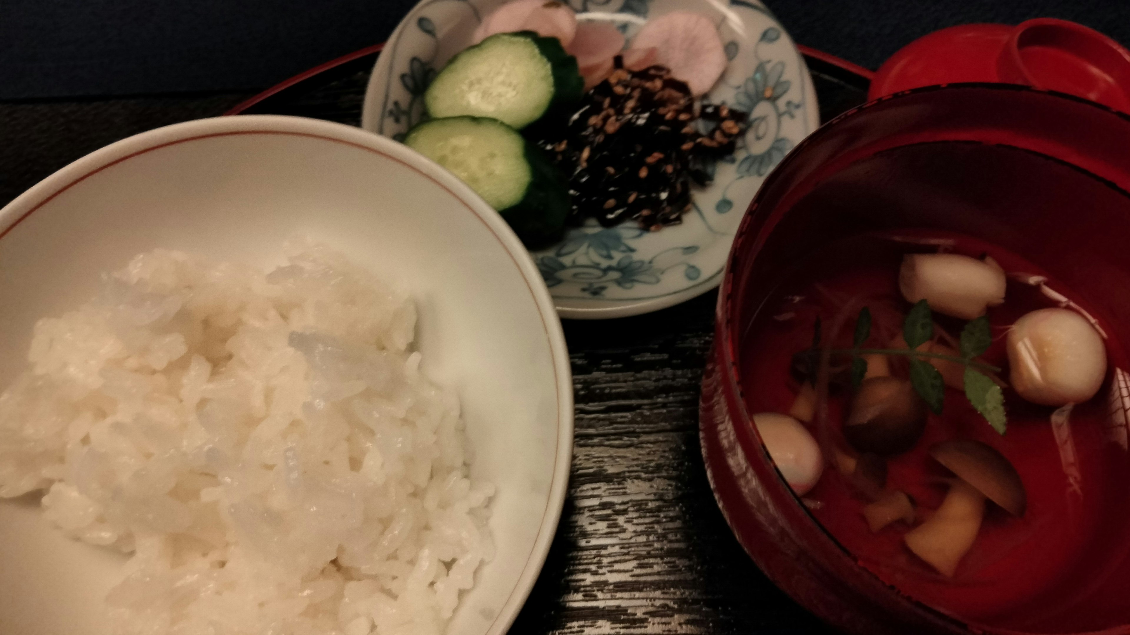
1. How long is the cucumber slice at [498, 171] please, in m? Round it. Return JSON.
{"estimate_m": 0.04}
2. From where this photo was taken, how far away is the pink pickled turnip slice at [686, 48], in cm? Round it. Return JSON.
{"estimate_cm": 20}
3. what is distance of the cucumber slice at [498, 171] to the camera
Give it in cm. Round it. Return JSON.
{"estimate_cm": 17}
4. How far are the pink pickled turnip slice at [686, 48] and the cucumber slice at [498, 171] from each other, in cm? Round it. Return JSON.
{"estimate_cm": 7}
